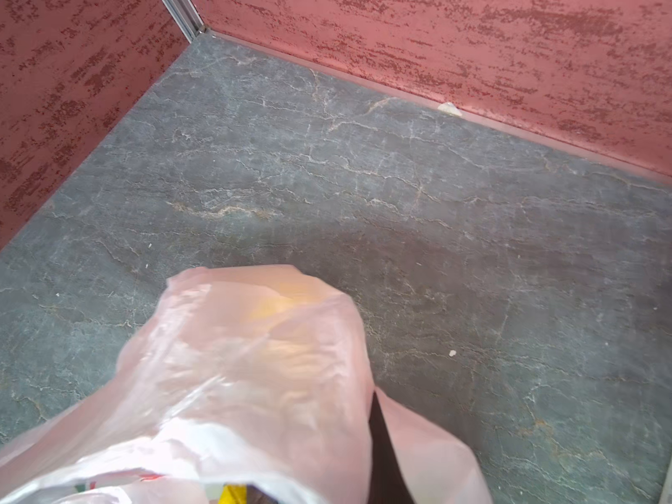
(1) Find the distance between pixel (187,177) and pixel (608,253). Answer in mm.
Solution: 573 millimetres
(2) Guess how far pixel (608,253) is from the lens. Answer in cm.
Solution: 29.1 centimetres
